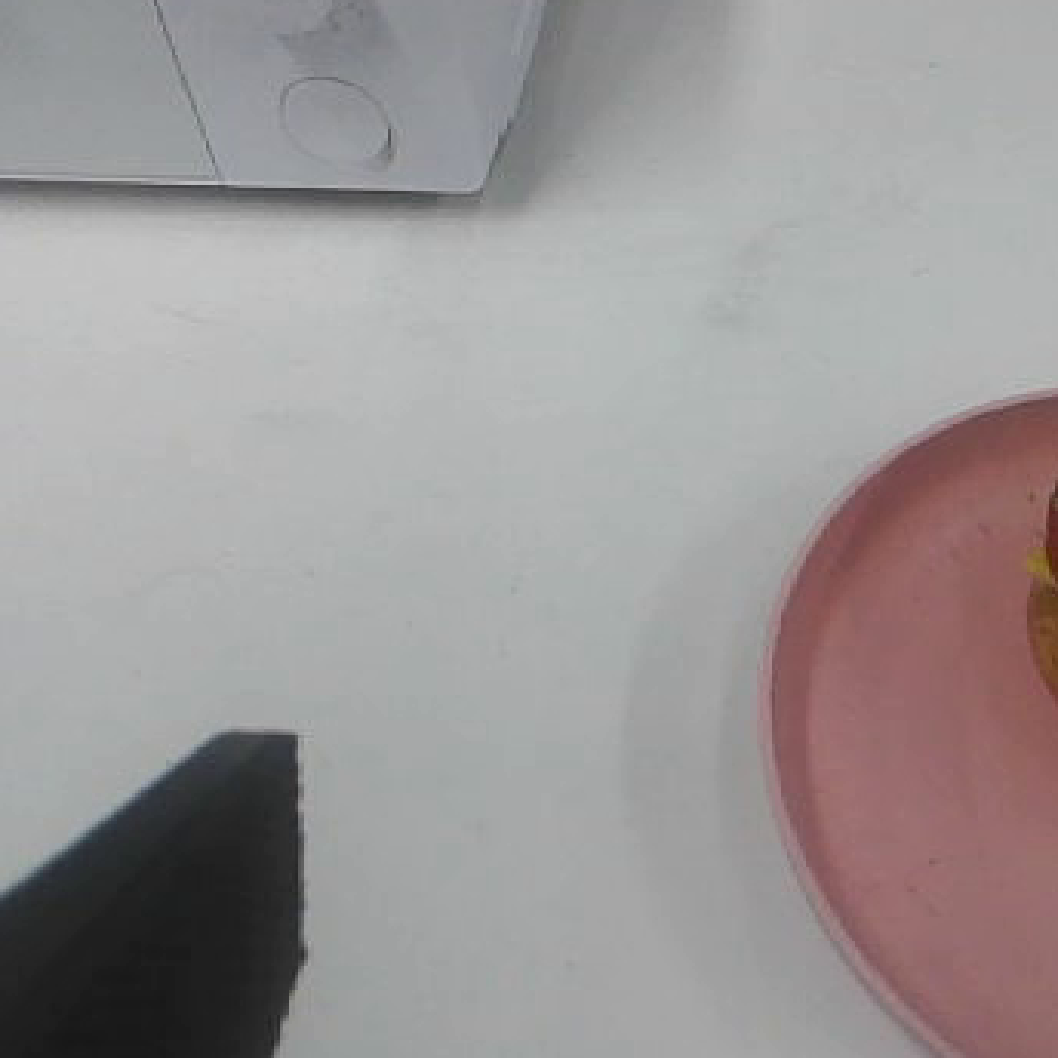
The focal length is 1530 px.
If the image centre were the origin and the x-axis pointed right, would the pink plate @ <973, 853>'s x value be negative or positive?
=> Positive.
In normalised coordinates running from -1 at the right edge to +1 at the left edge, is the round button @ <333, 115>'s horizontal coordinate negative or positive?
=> Positive.
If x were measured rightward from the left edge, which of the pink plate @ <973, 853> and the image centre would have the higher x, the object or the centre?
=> The object.
